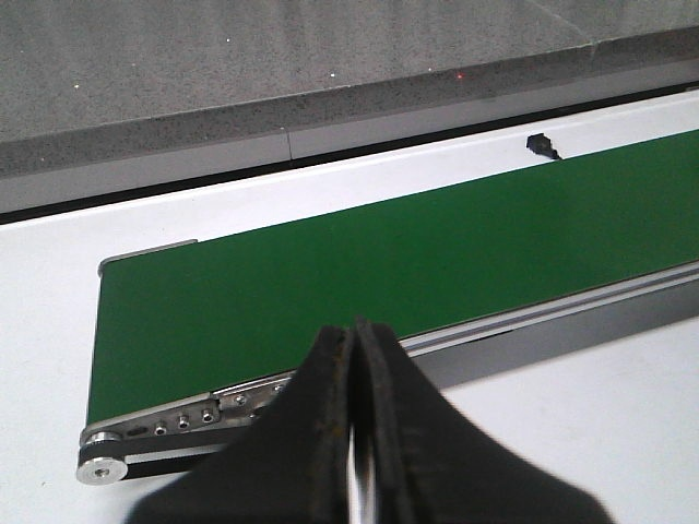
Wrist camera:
direct distance pixel column 348, row 412–pixel column 211, row 22 (cm): 77
depth to pixel column 551, row 240 (cm): 42
camera range to pixel column 348, row 412 (cm): 10
pixel column 368, row 337 observed depth (cm): 11
front-most of pixel column 211, row 22, pixel column 435, row 402: pixel column 435, row 402
sensor-to-pixel column 374, row 51 distance (cm): 65
